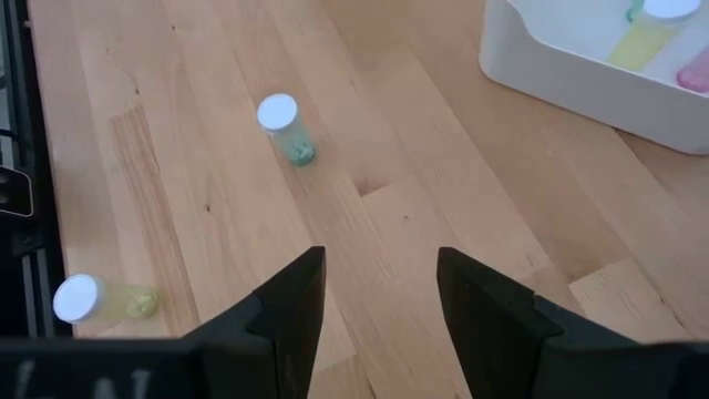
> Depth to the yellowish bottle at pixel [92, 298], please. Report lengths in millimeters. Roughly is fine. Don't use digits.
two hundred four millimetres
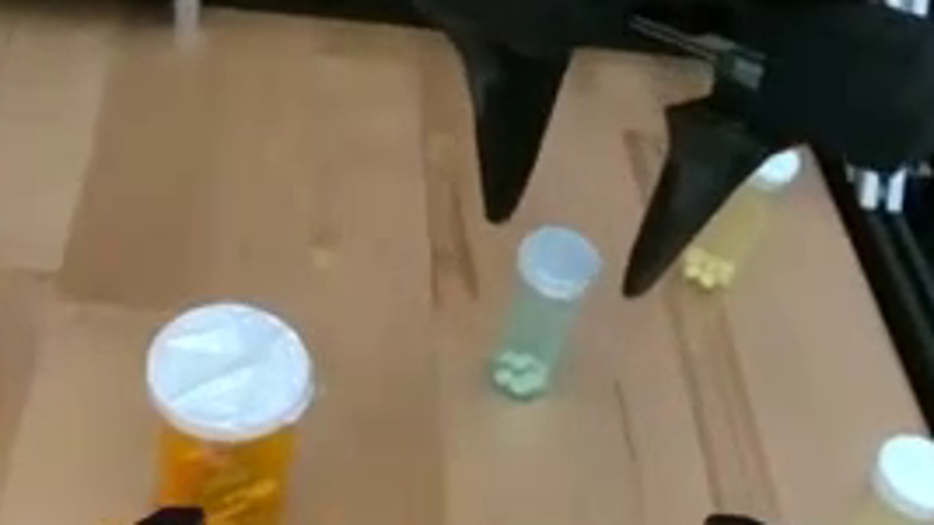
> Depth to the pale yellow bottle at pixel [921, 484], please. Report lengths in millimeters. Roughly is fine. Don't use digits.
three hundred twenty-seven millimetres
